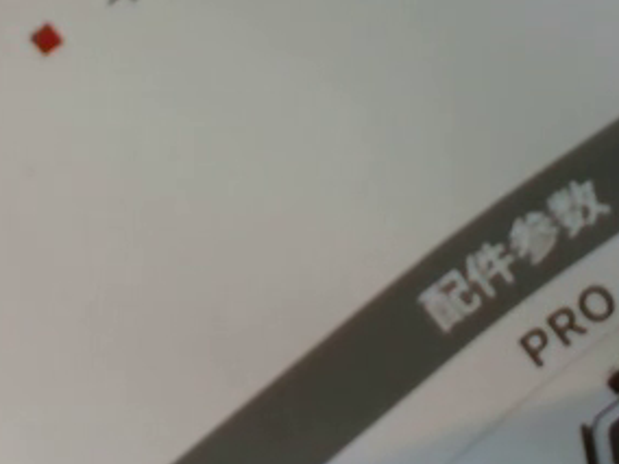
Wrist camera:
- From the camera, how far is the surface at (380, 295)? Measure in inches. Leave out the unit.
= 4.9
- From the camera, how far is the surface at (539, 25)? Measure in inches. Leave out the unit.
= 4.8
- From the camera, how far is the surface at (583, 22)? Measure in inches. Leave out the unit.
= 4.9
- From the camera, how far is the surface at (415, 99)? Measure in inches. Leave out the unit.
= 4.8
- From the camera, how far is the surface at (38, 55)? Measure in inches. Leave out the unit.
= 4.7
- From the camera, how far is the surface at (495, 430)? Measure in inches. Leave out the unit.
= 5.1
